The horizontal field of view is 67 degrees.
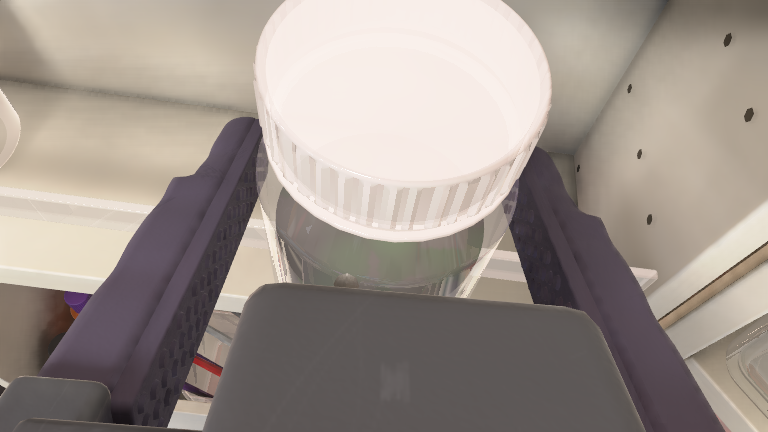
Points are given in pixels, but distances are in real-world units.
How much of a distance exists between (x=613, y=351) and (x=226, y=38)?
0.246 m

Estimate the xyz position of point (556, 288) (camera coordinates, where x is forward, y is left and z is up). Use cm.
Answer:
(11.6, -3.4, -1.4)

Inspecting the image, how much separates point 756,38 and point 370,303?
0.184 meters

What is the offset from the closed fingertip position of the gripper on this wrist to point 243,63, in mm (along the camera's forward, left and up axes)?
(130, 73, 61)

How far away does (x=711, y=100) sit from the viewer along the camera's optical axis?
20.0 cm

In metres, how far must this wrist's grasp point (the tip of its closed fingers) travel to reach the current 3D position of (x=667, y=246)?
0.118

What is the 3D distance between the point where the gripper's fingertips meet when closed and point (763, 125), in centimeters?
11.0

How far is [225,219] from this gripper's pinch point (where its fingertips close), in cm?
6.0

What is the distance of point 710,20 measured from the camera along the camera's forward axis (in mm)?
207

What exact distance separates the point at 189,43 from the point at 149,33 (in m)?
0.019

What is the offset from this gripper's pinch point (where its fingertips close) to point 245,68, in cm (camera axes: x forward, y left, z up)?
(13.3, 7.2, 5.9)

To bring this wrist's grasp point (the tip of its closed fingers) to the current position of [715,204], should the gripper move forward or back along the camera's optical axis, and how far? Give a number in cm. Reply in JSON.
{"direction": "forward", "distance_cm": 2.2}

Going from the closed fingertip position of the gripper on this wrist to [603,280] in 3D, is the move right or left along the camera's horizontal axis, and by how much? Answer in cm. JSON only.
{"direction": "right", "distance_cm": 4.1}

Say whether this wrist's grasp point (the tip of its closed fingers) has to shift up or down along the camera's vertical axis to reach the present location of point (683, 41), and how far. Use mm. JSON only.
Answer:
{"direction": "up", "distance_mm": 50}

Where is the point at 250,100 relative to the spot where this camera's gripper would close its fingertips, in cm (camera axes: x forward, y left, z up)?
(15.4, 7.5, 4.7)

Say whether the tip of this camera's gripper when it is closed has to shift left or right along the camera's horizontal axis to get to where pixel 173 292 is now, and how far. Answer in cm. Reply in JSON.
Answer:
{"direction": "left", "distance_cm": 3.6}

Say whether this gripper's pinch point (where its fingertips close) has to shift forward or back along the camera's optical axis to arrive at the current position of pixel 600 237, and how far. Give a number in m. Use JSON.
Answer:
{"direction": "back", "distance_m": 0.043}

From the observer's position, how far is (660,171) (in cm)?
22.9

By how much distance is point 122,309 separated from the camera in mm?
91

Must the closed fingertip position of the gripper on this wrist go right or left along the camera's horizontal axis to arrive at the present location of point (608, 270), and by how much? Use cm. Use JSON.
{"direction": "right", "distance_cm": 4.3}
